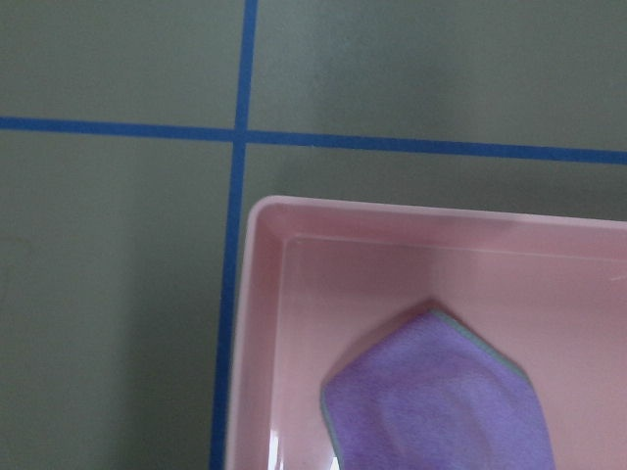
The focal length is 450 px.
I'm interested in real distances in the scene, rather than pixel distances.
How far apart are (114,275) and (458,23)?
35.5 centimetres

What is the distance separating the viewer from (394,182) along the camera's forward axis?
1.208ft

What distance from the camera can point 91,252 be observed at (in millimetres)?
370

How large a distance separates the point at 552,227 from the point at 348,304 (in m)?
0.153

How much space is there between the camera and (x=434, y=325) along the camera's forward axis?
33.9 cm

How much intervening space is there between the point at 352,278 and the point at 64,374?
24.0 cm

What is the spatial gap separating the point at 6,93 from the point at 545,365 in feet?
1.629

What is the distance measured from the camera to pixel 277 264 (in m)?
0.344

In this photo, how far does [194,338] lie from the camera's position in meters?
0.357

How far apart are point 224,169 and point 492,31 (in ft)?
0.832

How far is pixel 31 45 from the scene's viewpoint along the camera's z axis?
396mm

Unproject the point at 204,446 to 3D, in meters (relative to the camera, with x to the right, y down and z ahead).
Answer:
(-0.084, 0.163, 0.346)

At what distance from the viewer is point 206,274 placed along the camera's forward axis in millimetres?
364

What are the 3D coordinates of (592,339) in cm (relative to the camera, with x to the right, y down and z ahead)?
(21.1, 8.0, 34.3)

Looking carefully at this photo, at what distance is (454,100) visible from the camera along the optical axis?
1.232 ft

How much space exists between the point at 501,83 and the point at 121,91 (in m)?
0.320

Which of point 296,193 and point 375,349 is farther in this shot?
point 296,193

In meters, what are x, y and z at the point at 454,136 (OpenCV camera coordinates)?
(0.114, -0.080, 0.372)

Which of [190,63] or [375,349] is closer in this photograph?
[375,349]

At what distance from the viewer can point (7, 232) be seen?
0.375 meters
